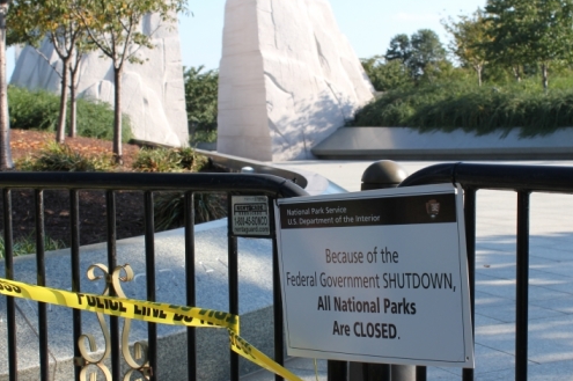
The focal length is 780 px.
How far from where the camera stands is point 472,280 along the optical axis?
1.82 meters

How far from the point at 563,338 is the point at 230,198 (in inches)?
133

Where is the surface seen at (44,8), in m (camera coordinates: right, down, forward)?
(-4.89, -3.67, 16.06)

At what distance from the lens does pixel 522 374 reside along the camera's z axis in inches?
68.2

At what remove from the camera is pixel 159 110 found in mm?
31094

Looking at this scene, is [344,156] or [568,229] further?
[344,156]

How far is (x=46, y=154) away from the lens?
36.9ft

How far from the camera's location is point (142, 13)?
54.7 feet

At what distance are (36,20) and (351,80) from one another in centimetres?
1696

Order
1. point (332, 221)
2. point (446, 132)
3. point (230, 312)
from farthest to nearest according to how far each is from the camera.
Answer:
point (446, 132), point (230, 312), point (332, 221)

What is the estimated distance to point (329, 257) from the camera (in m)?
1.92

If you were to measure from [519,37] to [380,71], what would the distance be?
23.0 metres

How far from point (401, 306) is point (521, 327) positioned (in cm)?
27

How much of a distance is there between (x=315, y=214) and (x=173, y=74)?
31.4 m

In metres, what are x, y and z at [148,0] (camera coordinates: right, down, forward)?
(-2.84, -3.91, 16.31)

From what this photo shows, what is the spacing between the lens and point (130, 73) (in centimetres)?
3081

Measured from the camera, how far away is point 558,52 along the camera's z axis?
27.0 metres

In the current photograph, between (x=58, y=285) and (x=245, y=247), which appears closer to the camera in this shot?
(x=58, y=285)

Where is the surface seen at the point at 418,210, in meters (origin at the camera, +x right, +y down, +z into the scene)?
(0.29, 0.04, 1.73)

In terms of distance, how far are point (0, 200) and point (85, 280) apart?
12.4ft

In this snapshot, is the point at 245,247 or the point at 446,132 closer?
the point at 245,247

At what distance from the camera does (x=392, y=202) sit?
5.83 feet

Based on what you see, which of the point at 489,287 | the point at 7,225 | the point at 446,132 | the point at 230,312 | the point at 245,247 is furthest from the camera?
the point at 446,132
